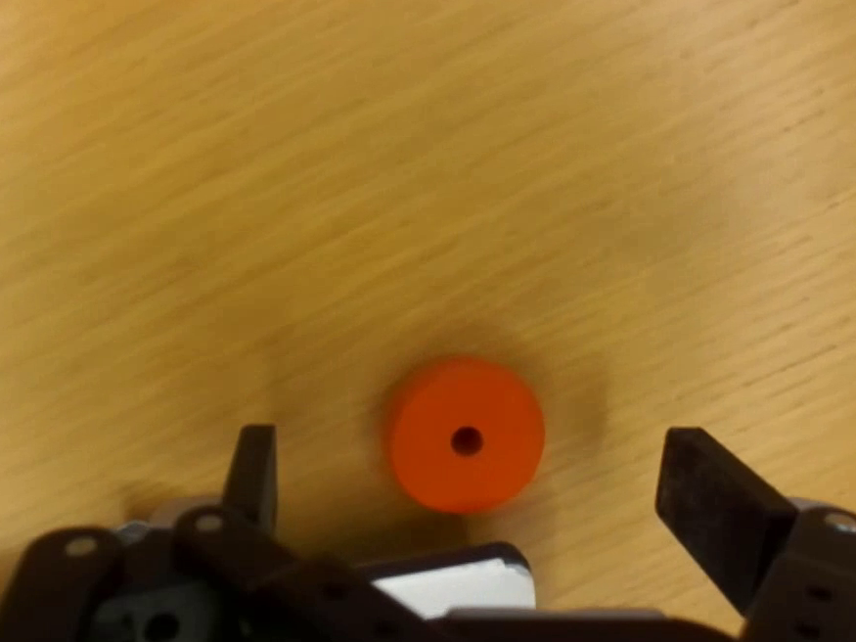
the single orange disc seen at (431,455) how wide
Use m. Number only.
0.038
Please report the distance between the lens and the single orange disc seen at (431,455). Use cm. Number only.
16.5
